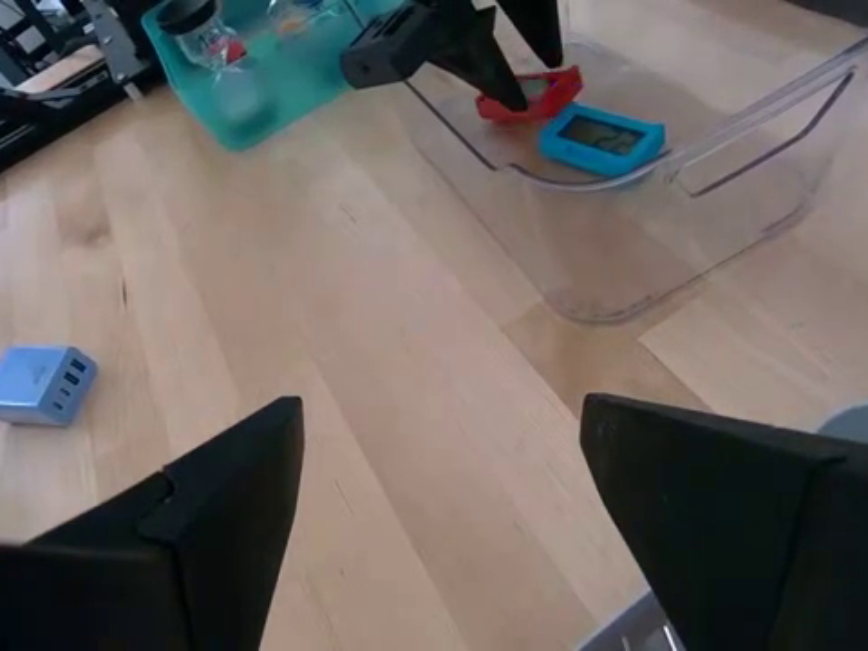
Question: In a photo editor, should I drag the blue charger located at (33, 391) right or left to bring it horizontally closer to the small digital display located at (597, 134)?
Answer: right

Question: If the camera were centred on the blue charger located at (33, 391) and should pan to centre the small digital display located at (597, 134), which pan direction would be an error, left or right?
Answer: left

